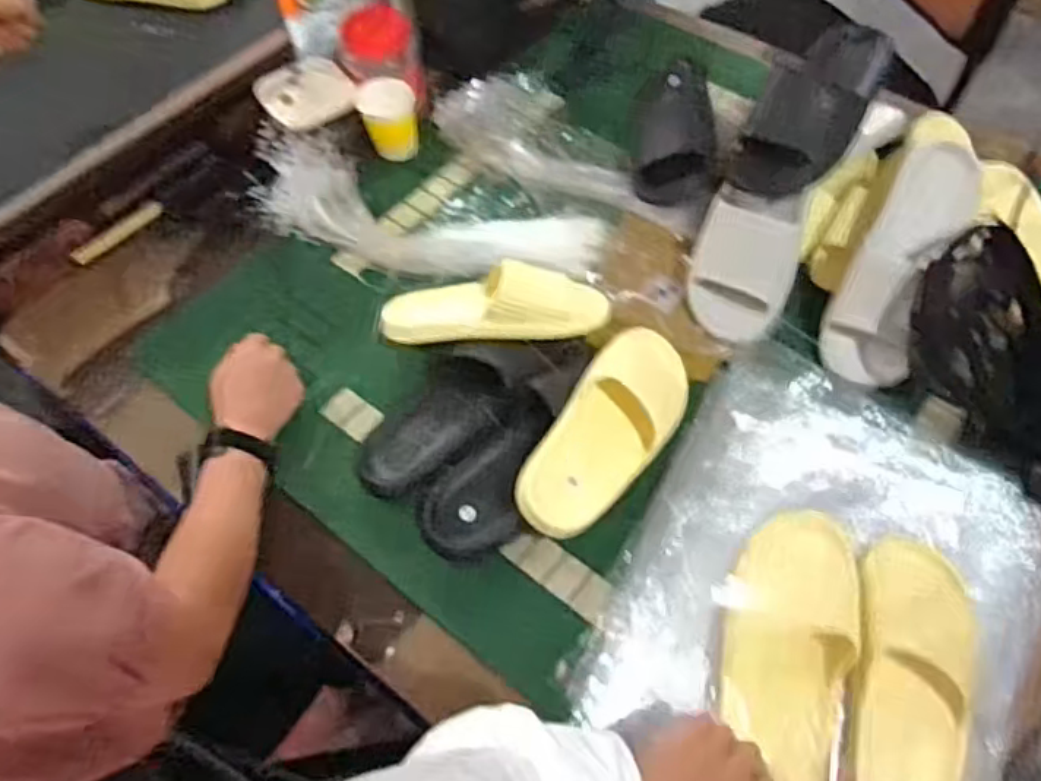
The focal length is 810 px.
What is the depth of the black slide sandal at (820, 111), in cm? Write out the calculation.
Edge pixels: (861, 24), (758, 198)
Physical span ≈ 22.2 cm
Span in pixels = √((861 − 758)² + (198 − 24)²) = 202 px
Distance = focal length × physical span ÷ span in pixels = 810 × 22.2 ÷ 202 = 89.0 cm
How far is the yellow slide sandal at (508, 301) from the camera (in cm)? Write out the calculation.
Edge pixels: (380, 311), (612, 303)
Physical span ≈ 24.5 cm
Span in pixels = √((612 − 380)² + (311 − 303)²) = 232 px
Distance = focal length × physical span ÷ span in pixels = 810 × 24.5 ÷ 232 = 85.5 cm
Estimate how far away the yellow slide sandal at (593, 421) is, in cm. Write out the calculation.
Edge pixels: (669, 342), (541, 535)
Physical span ≈ 22.6 cm
Span in pixels = √((669 − 541)² + (535 − 342)²) = 232 px
Distance = focal length × physical span ÷ span in pixels = 810 × 22.6 ÷ 232 = 78.9 cm
